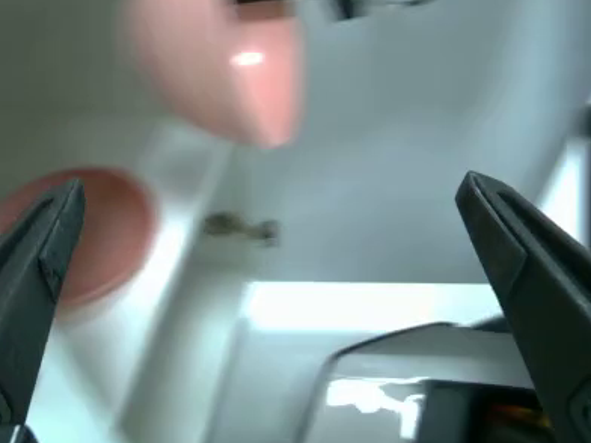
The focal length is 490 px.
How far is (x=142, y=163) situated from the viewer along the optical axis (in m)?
0.539

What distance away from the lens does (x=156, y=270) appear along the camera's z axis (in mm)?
427

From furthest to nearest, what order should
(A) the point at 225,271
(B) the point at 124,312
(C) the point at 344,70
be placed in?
(A) the point at 225,271, (C) the point at 344,70, (B) the point at 124,312

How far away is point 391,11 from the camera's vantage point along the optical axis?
0.486 meters

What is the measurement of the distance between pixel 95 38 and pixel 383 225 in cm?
42.8

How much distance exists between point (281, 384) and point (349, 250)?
256 millimetres

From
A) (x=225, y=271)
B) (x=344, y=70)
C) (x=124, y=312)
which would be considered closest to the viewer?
(x=124, y=312)

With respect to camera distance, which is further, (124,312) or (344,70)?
(344,70)

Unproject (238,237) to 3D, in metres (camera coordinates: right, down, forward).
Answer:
(-0.082, 0.022, 0.701)

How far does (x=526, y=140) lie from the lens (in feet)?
1.939

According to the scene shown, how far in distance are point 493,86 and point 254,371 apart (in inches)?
21.32

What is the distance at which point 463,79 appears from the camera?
535mm

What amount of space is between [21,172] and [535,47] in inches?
22.00

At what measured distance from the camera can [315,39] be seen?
19.71 inches

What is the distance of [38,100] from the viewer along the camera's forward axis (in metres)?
0.582

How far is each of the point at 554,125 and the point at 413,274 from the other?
0.277 m

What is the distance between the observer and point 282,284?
768mm

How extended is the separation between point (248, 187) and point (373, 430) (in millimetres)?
412

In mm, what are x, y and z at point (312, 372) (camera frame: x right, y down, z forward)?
(27, 248, 810)

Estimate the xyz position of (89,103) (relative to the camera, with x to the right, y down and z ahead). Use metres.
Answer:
(-0.254, -0.146, 0.579)

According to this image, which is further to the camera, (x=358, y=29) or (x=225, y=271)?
(x=225, y=271)

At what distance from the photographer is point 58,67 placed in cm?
54.7
